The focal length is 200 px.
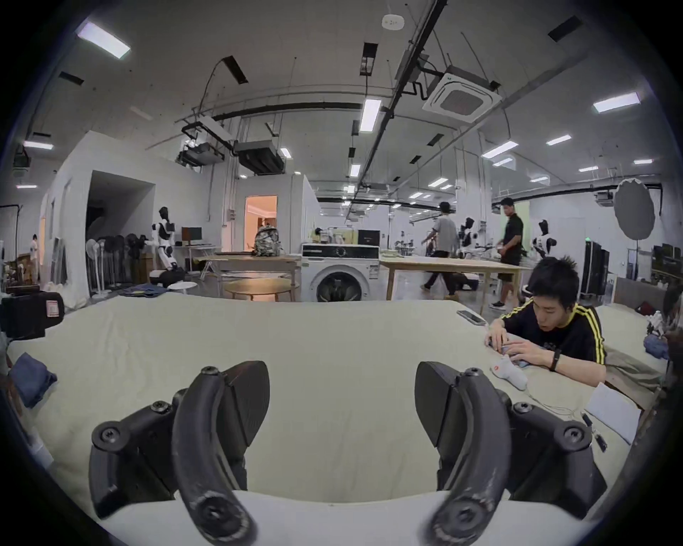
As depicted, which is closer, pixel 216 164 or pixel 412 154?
pixel 216 164

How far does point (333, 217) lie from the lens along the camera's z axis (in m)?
8.262

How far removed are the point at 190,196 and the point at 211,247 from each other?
171.9 cm

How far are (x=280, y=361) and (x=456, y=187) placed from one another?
25.123 feet

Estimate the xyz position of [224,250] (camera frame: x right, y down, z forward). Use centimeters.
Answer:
(-366.0, -70.2, 564.6)

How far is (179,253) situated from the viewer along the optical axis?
4.394 meters

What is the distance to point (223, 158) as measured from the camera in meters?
4.954

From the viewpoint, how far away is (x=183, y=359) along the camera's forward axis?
40.0cm

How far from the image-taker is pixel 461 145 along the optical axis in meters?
5.291

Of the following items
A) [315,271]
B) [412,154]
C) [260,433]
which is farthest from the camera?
[412,154]

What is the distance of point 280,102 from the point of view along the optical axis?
4140 millimetres

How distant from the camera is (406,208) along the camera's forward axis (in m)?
7.918

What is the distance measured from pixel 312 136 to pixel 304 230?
391.2 centimetres

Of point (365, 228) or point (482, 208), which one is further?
point (365, 228)

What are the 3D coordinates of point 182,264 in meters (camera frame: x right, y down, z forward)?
(-4.453, -0.239, 4.525)

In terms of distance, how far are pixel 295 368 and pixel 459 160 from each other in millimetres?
7777

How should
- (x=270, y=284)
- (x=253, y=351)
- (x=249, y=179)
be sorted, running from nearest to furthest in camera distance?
(x=253, y=351)
(x=270, y=284)
(x=249, y=179)

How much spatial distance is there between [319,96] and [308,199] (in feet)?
12.240

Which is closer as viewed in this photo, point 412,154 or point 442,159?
point 442,159

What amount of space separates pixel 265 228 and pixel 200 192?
5398mm

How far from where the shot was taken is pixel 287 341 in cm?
59.4

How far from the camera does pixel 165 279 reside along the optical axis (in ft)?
8.908

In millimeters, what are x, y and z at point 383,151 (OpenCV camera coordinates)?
(1836, -5321, 7740)
